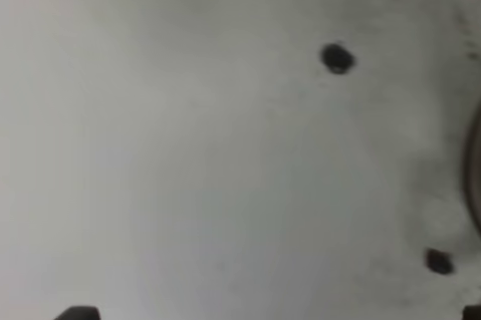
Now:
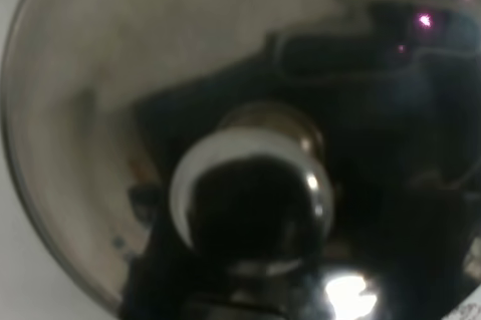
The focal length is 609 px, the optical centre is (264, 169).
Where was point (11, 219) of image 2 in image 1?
out of view
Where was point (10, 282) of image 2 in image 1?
out of view
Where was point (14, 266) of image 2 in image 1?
out of view
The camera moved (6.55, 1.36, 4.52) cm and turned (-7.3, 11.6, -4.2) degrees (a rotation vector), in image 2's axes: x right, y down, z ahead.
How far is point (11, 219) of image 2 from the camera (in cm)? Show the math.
Match in image 1: out of view, so can't triangulate
Depth by eye ≈ 20.7 cm
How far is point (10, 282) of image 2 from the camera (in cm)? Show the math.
Match in image 1: out of view, so can't triangulate
Depth by eye ≈ 21.5 cm
